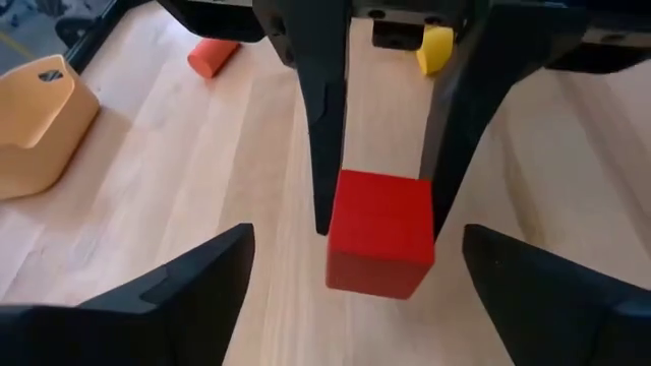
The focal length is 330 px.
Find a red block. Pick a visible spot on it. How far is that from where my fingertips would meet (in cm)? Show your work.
Where the fingertips would meet: pixel (358, 244), depth ≈ 11.0 cm
Red block: pixel (380, 239), depth ≈ 9.4 cm
Ahead = object depth - fingertip depth = 9.4 - 11.0 = -1.6 cm
Right of the fingertips ≈ 0.5 cm
Down from the fingertips ≈ -0.4 cm
Total distance = √(ahead² + right² + down²) = √((-1.6)² + 0.5² + (-0.4)²) = 1.7 cm
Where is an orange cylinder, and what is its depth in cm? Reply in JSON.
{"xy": [209, 56], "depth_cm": 33.1}
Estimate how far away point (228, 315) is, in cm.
8.7
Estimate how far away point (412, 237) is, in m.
0.09
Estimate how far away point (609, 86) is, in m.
0.20
